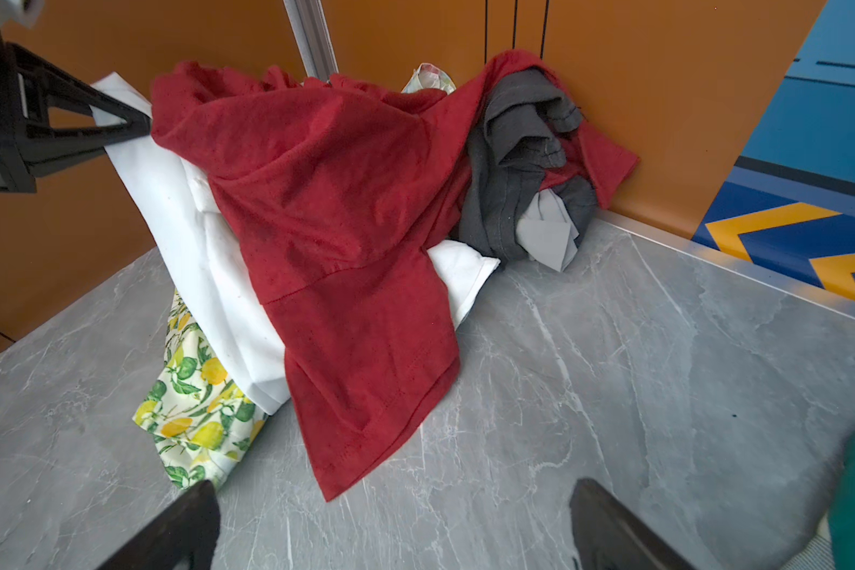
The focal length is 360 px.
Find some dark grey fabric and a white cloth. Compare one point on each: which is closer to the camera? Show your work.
Dark grey fabric: pixel (530, 112), depth ≈ 33.1 cm
White cloth: pixel (169, 190), depth ≈ 28.2 cm
Compare the depths: 28.2 < 33.1
Closer: white cloth
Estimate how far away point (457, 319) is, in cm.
34.0
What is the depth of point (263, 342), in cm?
30.3
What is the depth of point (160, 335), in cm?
43.1
